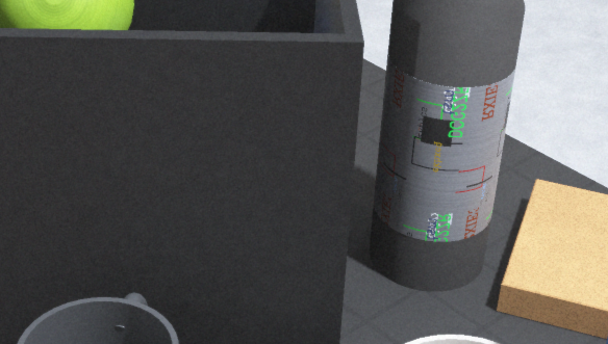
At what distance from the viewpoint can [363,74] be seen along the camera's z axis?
0.978 metres

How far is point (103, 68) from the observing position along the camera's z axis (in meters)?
0.555

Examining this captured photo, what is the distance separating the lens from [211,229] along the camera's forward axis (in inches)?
24.09

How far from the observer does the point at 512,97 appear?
2.258m

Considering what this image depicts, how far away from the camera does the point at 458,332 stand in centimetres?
71.7

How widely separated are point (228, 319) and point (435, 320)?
0.478ft

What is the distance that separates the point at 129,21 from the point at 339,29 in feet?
0.497

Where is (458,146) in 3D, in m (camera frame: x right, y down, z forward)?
(0.090, -0.015, 0.686)

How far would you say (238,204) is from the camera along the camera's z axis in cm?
60.4

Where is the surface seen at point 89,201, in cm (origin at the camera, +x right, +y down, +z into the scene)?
(-11.0, 1.5, 59.8)

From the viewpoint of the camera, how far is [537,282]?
724mm

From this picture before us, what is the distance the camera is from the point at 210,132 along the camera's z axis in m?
0.578

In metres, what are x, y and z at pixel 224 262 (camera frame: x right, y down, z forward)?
(-0.042, 0.048, 0.625)

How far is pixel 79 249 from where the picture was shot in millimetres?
615
